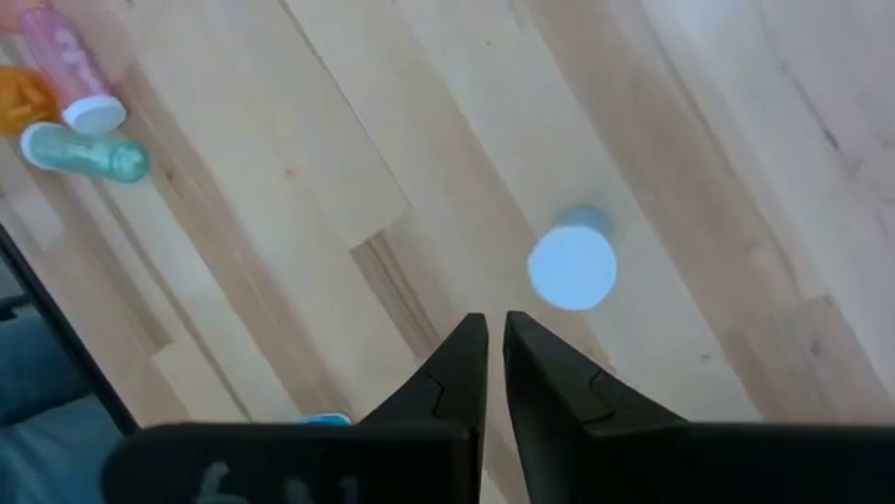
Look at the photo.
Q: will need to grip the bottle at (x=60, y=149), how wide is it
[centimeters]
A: The bottle at (x=60, y=149) is roughly 2.2 cm across.
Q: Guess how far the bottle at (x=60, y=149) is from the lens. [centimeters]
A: Along the camera's viewing axis, the bottle at (x=60, y=149) is 25.3 cm out.
